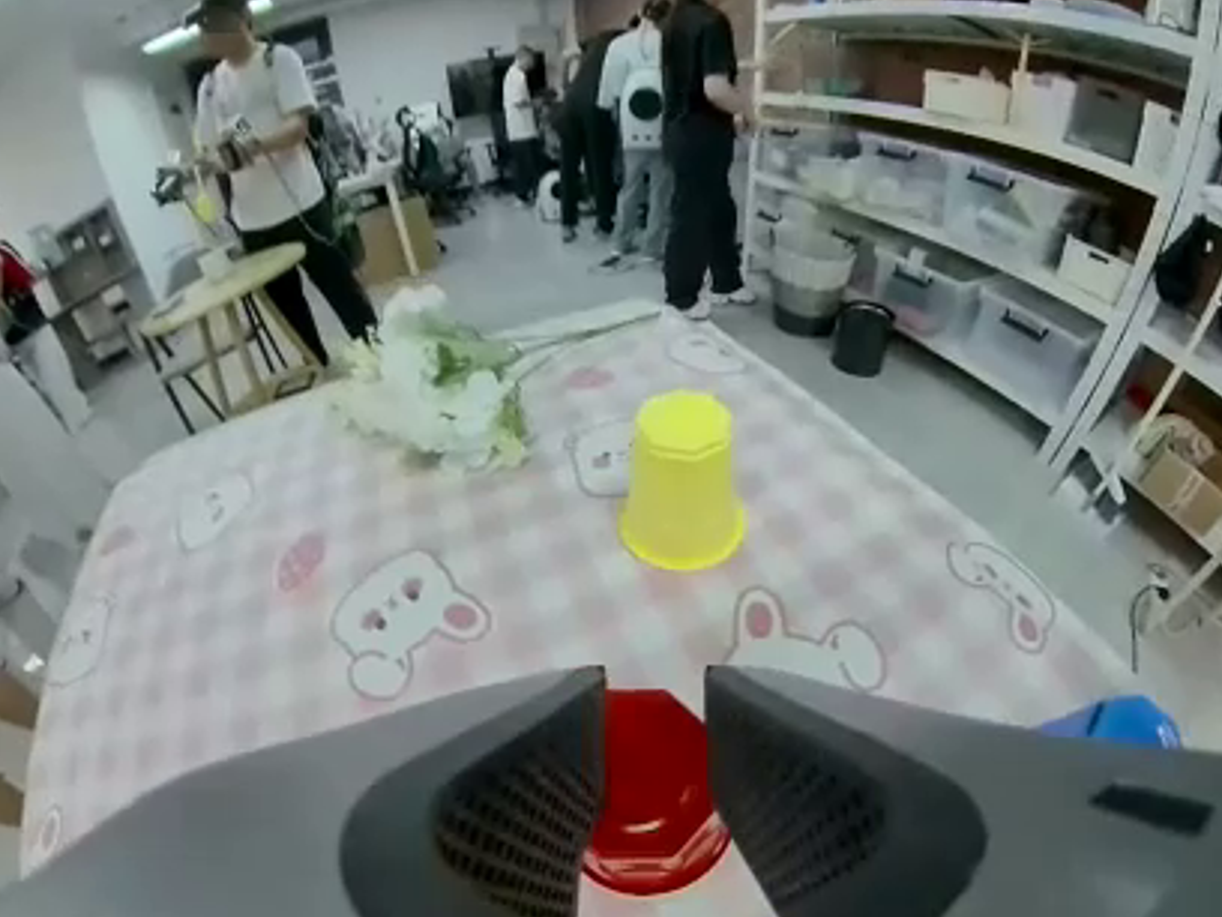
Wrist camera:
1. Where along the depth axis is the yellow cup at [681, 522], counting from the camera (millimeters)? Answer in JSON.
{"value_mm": 225}
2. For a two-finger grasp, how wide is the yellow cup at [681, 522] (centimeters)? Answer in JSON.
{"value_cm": 5.0}
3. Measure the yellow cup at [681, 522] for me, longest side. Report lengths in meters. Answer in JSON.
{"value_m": 0.094}
